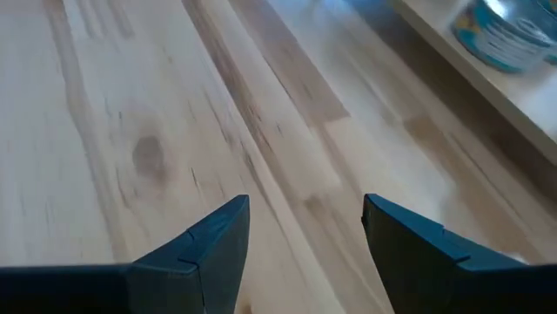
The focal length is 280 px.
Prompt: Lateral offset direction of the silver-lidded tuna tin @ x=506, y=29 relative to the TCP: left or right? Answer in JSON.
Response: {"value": "right"}

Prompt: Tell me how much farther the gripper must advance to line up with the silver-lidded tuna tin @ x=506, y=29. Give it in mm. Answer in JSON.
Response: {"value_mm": 157}

